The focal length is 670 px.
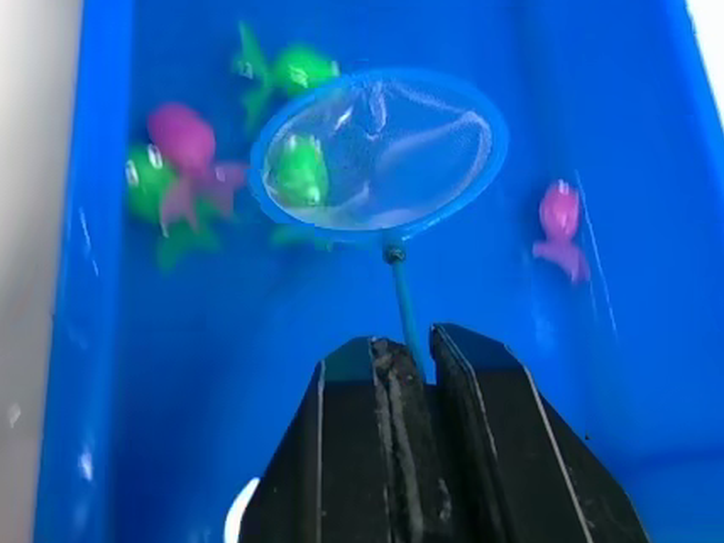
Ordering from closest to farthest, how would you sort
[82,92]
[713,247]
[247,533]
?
[247,533], [82,92], [713,247]

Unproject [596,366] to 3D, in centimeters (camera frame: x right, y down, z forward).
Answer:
(8.4, 3.4, 23.6)

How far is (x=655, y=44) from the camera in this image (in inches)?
9.30

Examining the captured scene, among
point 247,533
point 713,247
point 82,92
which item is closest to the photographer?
point 247,533

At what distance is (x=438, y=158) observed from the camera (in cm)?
19.1

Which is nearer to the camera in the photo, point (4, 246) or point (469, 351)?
point (469, 351)

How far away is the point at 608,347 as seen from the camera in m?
0.23

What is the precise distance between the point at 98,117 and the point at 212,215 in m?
0.06

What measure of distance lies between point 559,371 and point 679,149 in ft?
0.28

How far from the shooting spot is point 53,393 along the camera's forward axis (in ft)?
0.41

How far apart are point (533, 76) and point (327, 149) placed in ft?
0.41

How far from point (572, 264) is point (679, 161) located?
5.2 centimetres

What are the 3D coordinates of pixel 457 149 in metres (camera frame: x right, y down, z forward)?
(0.027, -0.035, 0.191)

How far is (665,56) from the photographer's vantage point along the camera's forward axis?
0.23 metres

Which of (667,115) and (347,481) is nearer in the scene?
(347,481)

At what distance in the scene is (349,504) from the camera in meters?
0.06

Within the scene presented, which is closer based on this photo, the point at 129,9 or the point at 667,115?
the point at 129,9

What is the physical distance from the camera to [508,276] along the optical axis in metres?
0.24

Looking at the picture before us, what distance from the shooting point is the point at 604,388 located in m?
0.23

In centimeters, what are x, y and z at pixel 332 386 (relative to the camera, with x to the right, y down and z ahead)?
(-0.3, 1.3, 7.4)

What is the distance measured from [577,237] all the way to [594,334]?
3.8cm

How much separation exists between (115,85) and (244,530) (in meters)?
0.12

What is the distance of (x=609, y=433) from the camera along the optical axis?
0.23 meters
